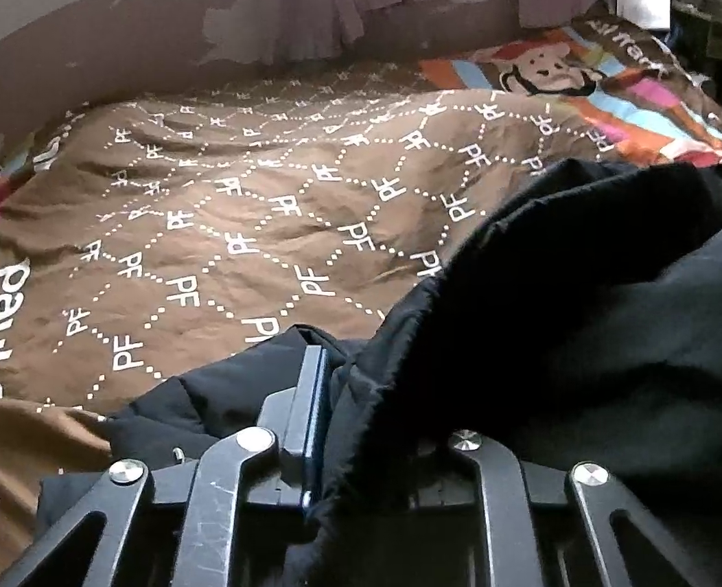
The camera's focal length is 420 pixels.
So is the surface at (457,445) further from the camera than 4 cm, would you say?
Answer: Yes
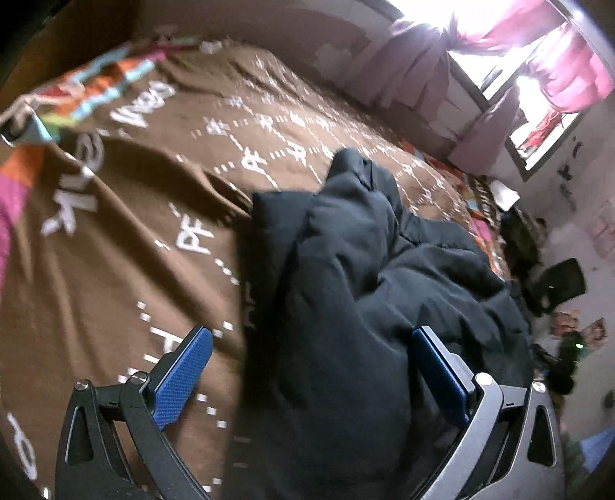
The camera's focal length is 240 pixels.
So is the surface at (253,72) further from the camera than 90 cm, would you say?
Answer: No
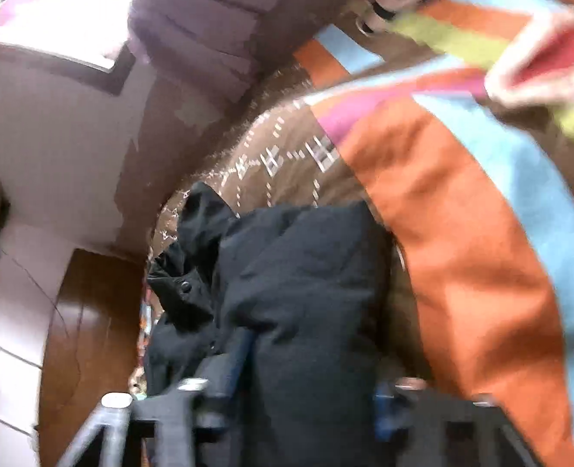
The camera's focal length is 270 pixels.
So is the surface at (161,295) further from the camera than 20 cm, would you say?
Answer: Yes
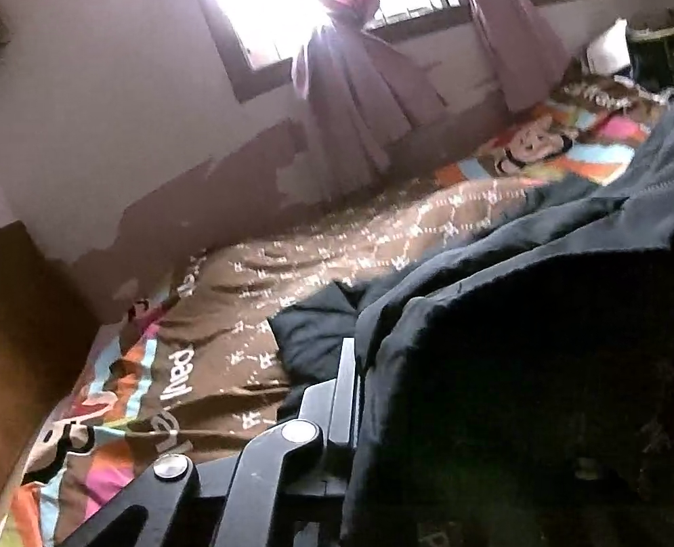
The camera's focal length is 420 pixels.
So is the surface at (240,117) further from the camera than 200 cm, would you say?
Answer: No
